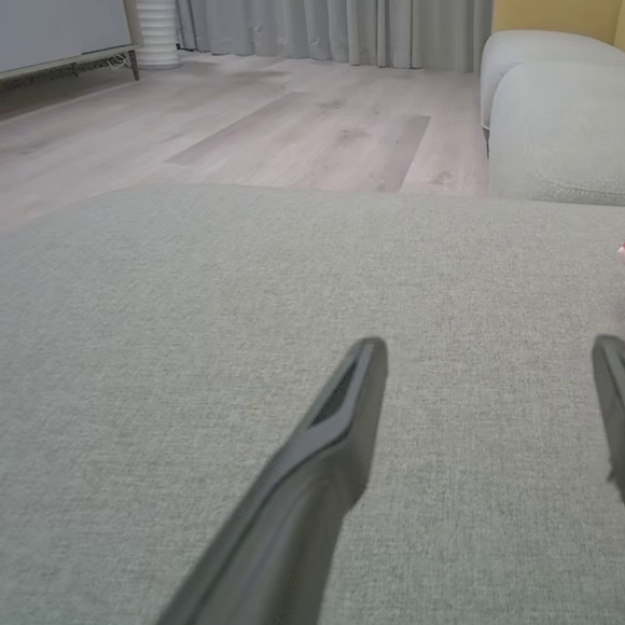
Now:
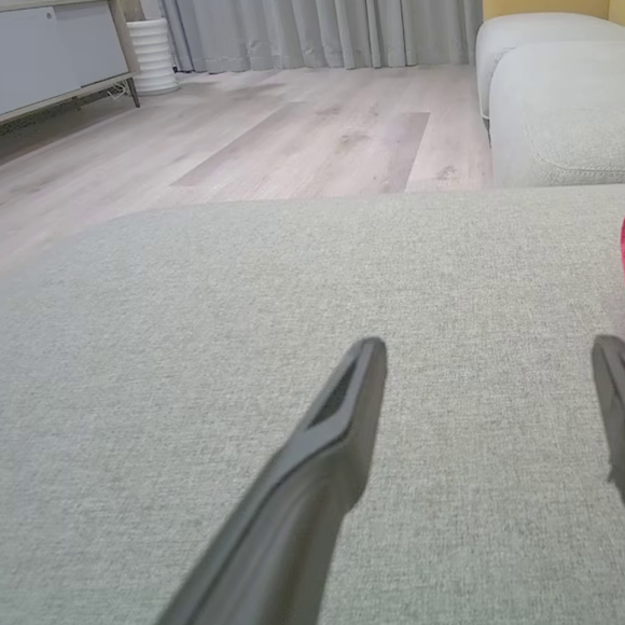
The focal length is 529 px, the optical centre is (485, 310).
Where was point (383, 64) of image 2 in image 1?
[388, 63]
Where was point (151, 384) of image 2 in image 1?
[159, 350]
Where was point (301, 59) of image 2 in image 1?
[306, 50]
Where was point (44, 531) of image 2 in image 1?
[52, 477]
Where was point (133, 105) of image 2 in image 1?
[132, 77]
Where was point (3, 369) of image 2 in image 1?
[11, 323]
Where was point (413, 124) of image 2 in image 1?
[413, 126]
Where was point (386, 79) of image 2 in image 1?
[389, 79]
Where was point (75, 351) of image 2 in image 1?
[84, 313]
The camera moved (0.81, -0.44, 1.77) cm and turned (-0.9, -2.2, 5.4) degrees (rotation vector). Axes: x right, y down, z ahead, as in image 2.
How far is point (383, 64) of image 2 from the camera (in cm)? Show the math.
Match in image 1: (388, 63)
Lens distortion: small
With the camera's turn undone = (388, 63) rotated by (0.9, 2.2, -5.4) degrees = (385, 64)
Shift in x = 385 - 383 = 2 px, too small to triangulate
Depth ≈ 345.4 cm
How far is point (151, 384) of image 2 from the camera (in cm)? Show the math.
Match in image 1: (159, 350)
Lens distortion: small
With the camera's turn undone = (159, 350) rotated by (0.9, 2.2, -5.4) degrees = (191, 370)
Shift in x = 191 - 151 = 40 px
Pixels from centre = 191 - 485 = -294 px
Depth = (focal length · move right - pixels from centre · move ahead) / shift = (529 · 0.81 - (-294) · 1.77) / 40 = (428.49 - (-520.38)) / 40 = 948.87 / 40 = 23.7 cm
